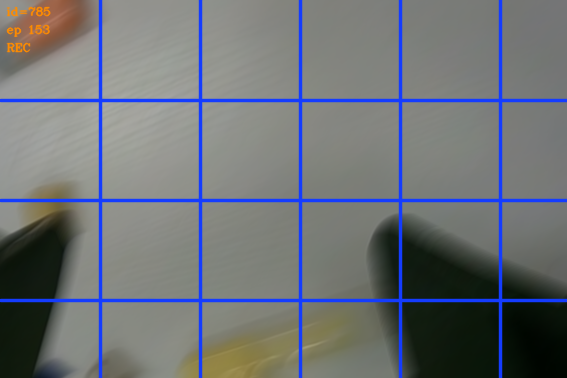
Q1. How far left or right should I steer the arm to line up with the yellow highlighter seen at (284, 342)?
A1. 3.5 centimeters to the right.

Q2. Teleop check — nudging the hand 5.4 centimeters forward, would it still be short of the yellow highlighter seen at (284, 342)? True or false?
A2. False.

